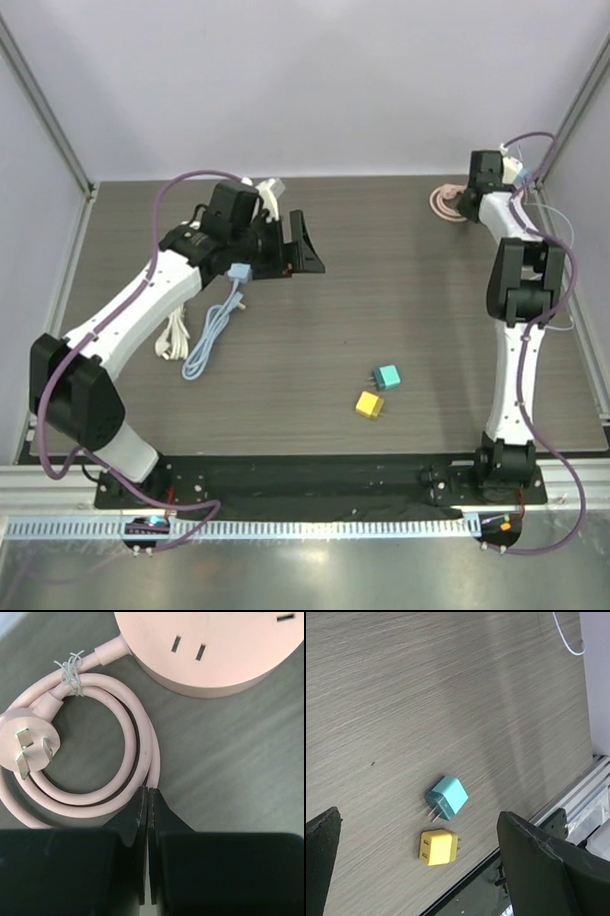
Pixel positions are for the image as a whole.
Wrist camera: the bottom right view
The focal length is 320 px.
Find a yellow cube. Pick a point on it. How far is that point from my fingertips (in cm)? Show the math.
Where the fingertips would meet: at (420, 813), depth ~ 14.9 cm
Yellow cube: at (437, 848), depth ~ 41.0 cm
Ahead = object depth - fingertip depth = 41.0 - 14.9 = 26.1 cm
Right of the fingertips ~ 1.5 cm
Down from the fingertips ~ 7.7 cm
Total distance = sqrt(ahead**2 + right**2 + down**2) = sqrt(26.1**2 + 1.5**2 + 7.7**2) = 27.3 cm
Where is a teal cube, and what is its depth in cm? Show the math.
Location: (448, 798)
Edge pixels: (435, 809), (461, 783)
Size in pixels = sqrt((461 - 435)**2 + (809 - 783)**2) = 37 px
Real size ~ 4.9 cm
Distance = focal length * real size / size in pixels = 320 * 4.9 / 37 = 42.4 cm
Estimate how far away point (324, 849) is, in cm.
12.1
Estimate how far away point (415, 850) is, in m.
0.423
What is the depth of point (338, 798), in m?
0.345
